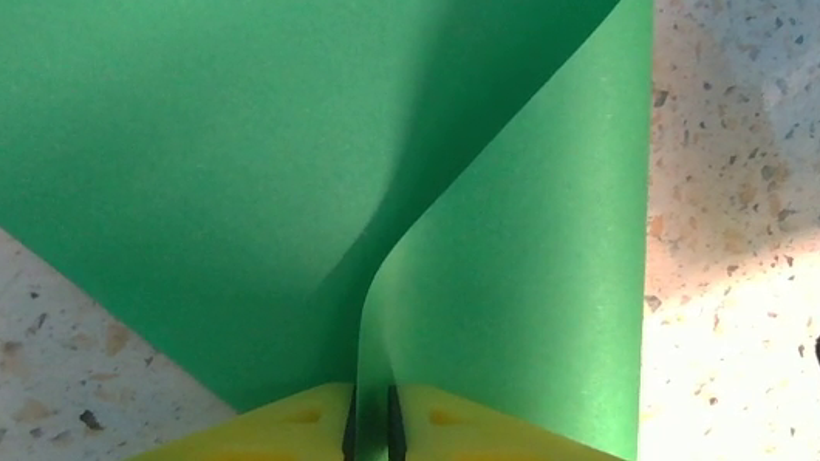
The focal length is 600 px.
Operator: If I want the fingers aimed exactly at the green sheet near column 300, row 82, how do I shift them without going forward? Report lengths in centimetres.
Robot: 1.1cm to the left and 4.7cm up
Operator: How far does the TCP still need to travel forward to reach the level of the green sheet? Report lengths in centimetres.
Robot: 1.8cm
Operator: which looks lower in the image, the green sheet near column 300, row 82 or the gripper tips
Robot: the gripper tips
